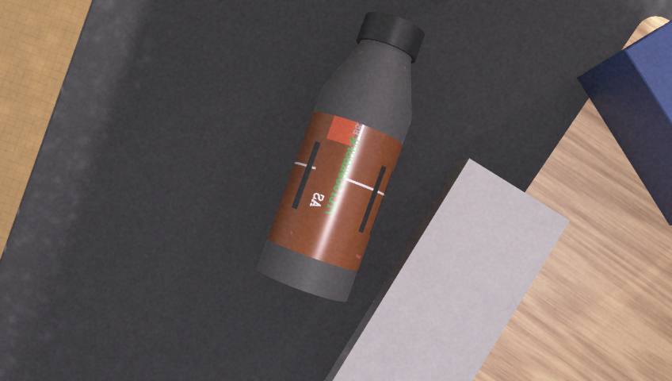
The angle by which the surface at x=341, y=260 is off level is 37°.
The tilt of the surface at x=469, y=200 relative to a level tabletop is 0°.
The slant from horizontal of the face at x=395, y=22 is 1°.
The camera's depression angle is 88°.
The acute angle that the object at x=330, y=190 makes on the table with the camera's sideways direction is 70°.
